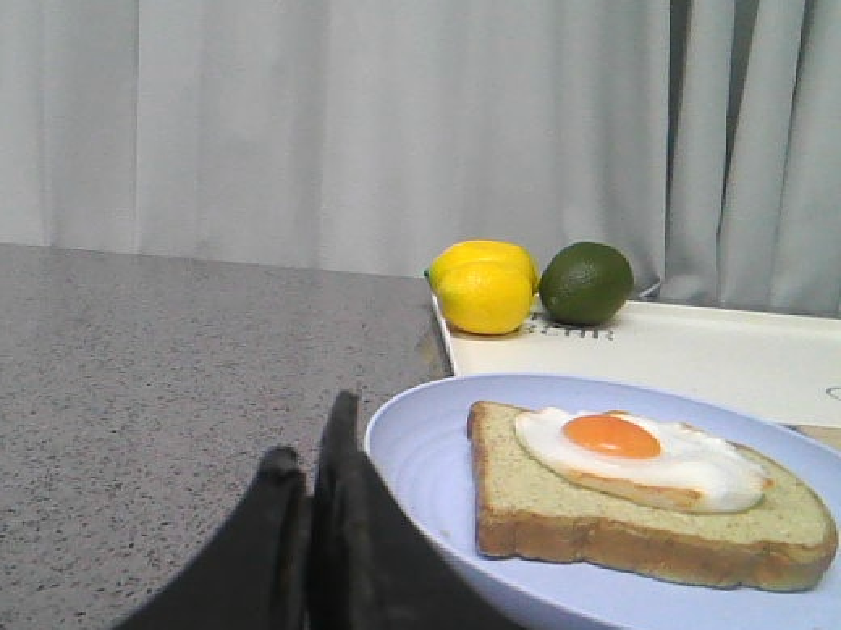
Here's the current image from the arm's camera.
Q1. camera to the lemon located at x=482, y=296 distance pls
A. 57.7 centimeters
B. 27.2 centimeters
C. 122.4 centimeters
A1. A.

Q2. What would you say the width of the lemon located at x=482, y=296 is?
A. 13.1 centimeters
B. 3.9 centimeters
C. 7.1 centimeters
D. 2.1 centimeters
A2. C.

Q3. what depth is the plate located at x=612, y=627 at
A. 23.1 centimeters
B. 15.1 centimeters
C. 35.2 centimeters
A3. A.

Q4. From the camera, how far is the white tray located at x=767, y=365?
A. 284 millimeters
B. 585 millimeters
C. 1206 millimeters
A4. B.

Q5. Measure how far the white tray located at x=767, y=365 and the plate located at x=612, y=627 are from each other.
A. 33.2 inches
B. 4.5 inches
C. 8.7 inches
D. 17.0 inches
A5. D.

